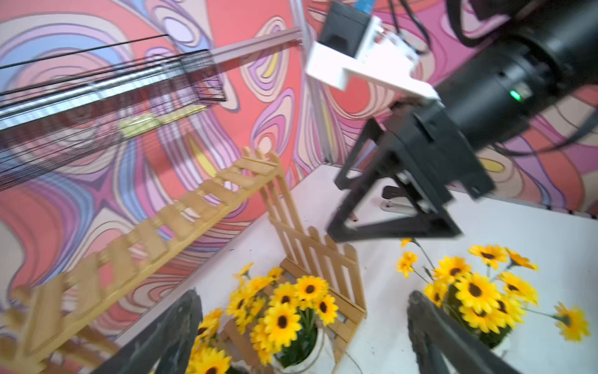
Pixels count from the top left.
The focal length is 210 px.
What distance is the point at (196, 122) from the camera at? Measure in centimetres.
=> 56.3 cm
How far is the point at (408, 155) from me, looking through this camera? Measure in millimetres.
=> 119 mm
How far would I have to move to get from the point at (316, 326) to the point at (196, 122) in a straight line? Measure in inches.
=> 20.9 in
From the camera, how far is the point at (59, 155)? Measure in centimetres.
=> 40.3 cm
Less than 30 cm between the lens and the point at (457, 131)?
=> yep
